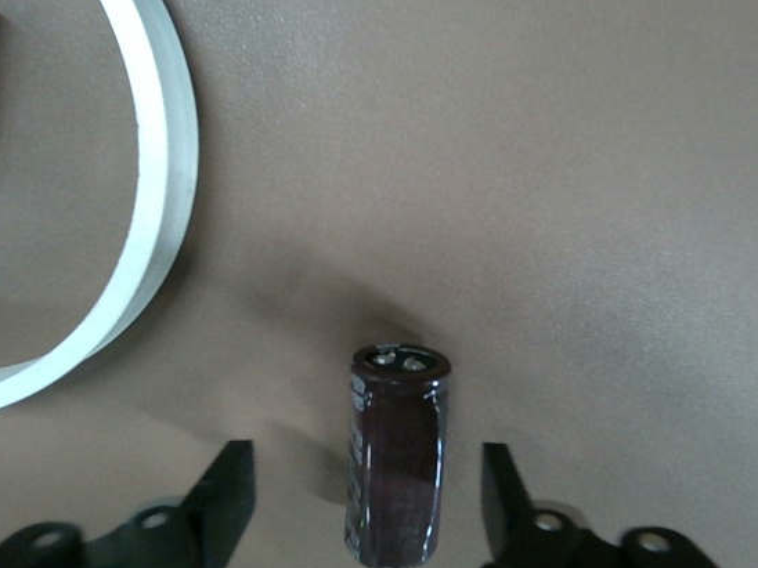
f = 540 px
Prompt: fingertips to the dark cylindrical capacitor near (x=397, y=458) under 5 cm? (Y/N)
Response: Y.

